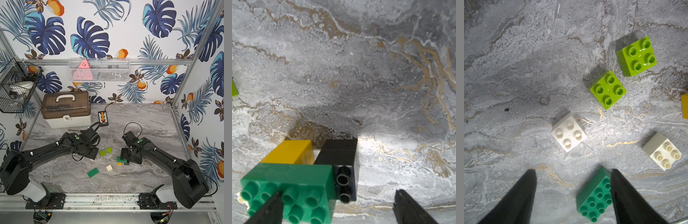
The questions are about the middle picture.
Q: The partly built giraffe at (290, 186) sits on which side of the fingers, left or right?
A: left
